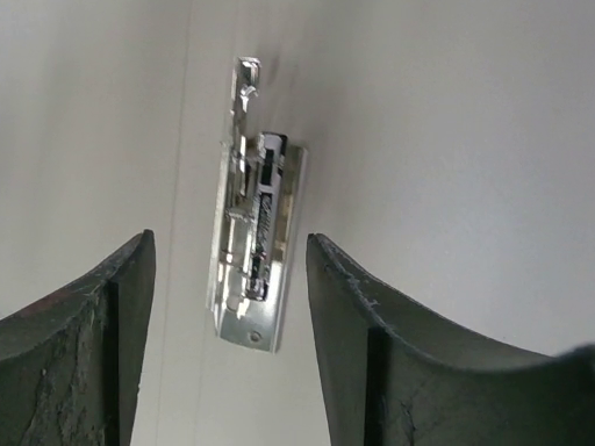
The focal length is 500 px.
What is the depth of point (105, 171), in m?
0.238
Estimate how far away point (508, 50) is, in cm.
18.8
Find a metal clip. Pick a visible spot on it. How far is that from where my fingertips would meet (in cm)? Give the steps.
Where the fingertips would meet: pixel (230, 242), depth ≈ 14.9 cm
Metal clip: pixel (262, 166), depth ≈ 21.8 cm
Forward = object depth - fingertip depth = 21.8 - 14.9 = 6.9 cm
Right of the fingertips ≈ 1.2 cm
Down from the fingertips ≈ -2.3 cm
Total distance = sqrt(forward^2 + right^2 + down^2) = sqrt(6.9^2 + 1.2^2 + (-2.3)^2) = 7.4 cm
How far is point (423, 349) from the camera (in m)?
0.069
